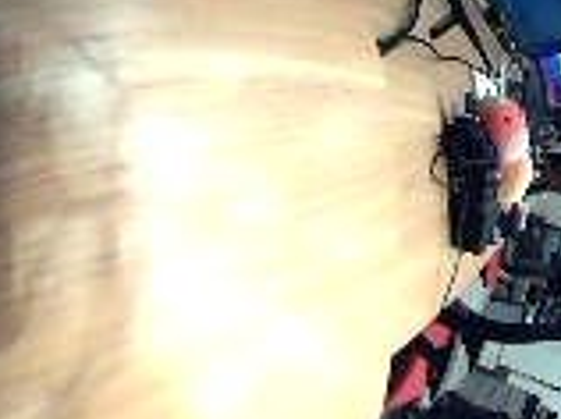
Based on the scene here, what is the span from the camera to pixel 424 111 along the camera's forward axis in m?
0.31

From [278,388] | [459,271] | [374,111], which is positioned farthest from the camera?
[459,271]

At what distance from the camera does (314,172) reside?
0.14m

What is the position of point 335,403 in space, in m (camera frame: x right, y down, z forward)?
(0.048, 0.144, 0.171)

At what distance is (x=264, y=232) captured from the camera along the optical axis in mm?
123

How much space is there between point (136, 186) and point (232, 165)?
1.61 inches

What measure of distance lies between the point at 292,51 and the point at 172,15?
0.203 feet

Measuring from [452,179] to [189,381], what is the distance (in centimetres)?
41.3

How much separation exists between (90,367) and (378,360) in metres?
0.21

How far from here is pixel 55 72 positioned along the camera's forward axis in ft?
0.23

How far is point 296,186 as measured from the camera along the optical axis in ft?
0.44

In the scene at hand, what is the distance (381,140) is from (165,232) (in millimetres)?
147

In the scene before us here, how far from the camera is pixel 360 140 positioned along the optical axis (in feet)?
0.53

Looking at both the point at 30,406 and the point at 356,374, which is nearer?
the point at 30,406

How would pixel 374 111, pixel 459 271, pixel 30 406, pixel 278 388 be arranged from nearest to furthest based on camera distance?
pixel 30 406 < pixel 278 388 < pixel 374 111 < pixel 459 271

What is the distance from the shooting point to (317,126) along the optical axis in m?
0.14

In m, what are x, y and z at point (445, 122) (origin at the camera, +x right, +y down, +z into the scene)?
(0.237, -0.128, 0.349)

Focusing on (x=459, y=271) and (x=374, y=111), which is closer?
(x=374, y=111)

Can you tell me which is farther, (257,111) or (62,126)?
(257,111)

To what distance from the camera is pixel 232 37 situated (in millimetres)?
110

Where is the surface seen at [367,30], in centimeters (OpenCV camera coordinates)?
(6.4, -12.5, 16.7)

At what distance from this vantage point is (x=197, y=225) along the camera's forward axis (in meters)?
0.10

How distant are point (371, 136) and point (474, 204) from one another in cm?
26.8
